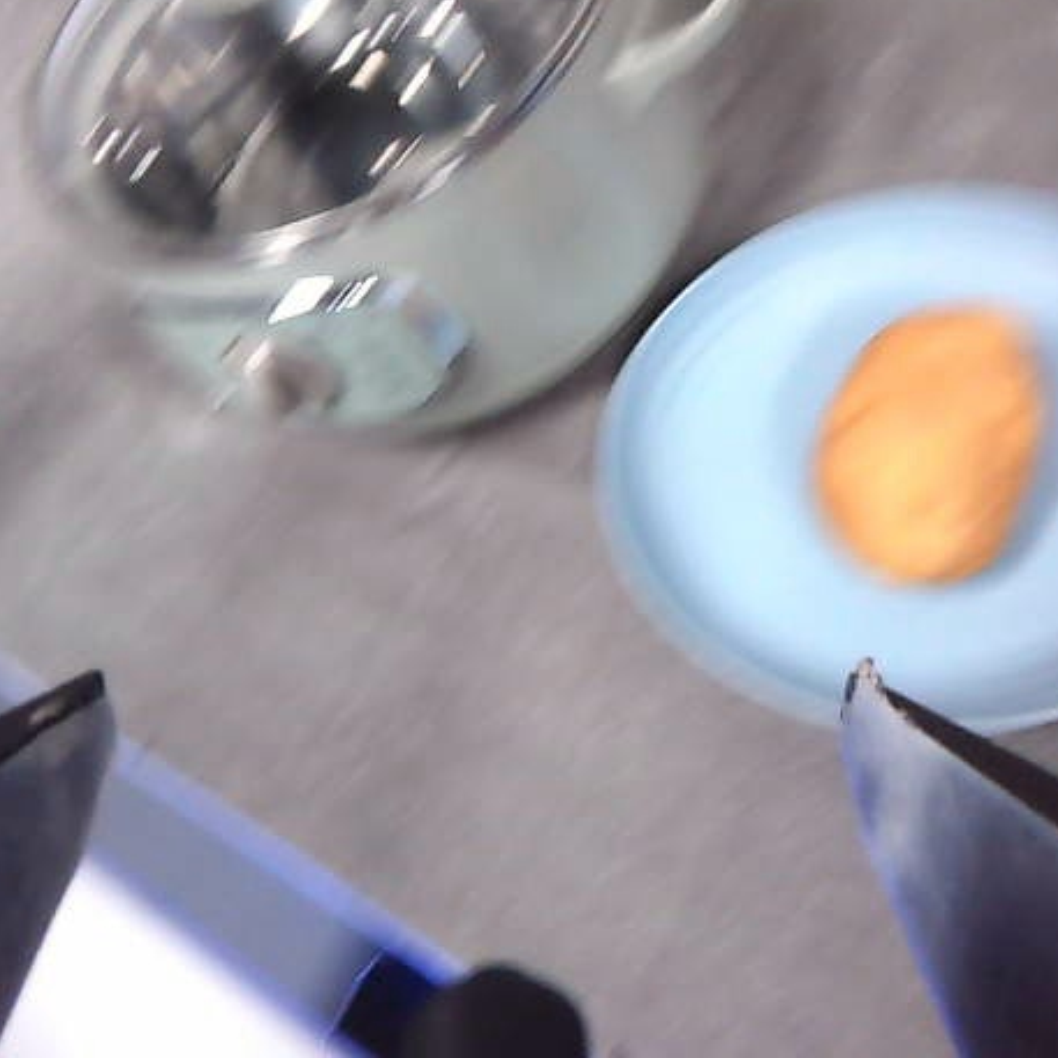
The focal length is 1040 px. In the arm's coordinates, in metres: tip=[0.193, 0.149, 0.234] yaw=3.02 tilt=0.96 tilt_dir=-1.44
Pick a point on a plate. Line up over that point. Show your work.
Plate: at (728, 559)
Going straight down, the gripper lands at: (722, 955)
Gap right in the image ≈ 0.018 m
Gap up in the image ≈ 0.125 m
Image right, in the arm's axes = (cos(yaw), sin(yaw)) = (cos(3.02), sin(3.02)) = (-0.993, 0.121)
Image up, in the arm's axes = (-sin(yaw), cos(yaw)) = (-0.121, -0.993)
Move = gap right × image right + gap up × image up = 0.018 × (-0.993, 0.121) + 0.125 × (-0.121, -0.993) = (-0.033, -0.122) m
Target = tip + move = (0.193, 0.149) + (-0.033, -0.122) = (0.160, 0.027) m
Length of the move = √((-0.033)² + (-0.122)²) = 0.126 m
Lined up before the move (within 0.02 m)? 0.126 ≥ 0.02, so no
